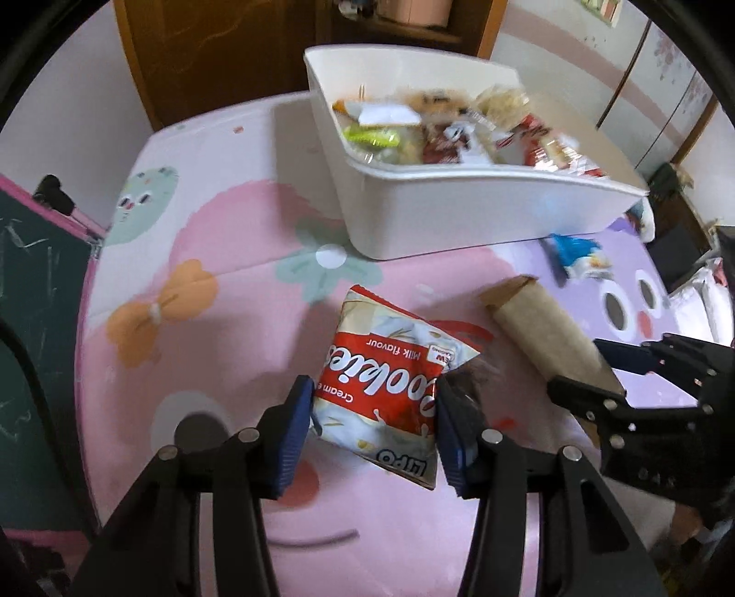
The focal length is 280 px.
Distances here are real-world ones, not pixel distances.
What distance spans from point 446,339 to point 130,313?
22.3cm

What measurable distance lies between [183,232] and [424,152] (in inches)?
8.12

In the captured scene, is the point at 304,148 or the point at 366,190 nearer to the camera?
the point at 366,190

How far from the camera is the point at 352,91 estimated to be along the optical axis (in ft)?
0.838

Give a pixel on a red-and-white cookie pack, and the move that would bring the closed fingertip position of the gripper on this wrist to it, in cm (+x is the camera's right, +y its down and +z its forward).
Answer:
(390, 367), offset (1.0, -1.2, -1.8)

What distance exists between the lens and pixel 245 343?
16.4cm

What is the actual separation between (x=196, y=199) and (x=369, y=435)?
24.4 cm

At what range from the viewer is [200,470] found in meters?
0.063

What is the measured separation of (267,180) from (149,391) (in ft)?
0.645

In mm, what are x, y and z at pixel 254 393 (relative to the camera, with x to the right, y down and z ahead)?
(-65, 48, 152)

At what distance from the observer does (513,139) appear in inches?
7.72

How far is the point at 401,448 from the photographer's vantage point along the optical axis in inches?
3.85

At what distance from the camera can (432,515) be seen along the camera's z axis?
0.129 m

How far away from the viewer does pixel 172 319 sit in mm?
165

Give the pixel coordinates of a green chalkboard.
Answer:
[31,299]

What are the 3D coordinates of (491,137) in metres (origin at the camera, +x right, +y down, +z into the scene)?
(0.124, -0.171, 0.220)

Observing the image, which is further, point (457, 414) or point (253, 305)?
point (253, 305)

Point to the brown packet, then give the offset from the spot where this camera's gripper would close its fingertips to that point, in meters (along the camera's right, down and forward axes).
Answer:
(537,321), offset (0.109, -0.028, 0.025)

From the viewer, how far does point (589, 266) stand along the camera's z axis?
0.602ft

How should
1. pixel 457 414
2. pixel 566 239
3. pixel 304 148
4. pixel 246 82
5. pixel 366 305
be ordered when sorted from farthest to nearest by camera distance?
pixel 246 82, pixel 304 148, pixel 566 239, pixel 366 305, pixel 457 414
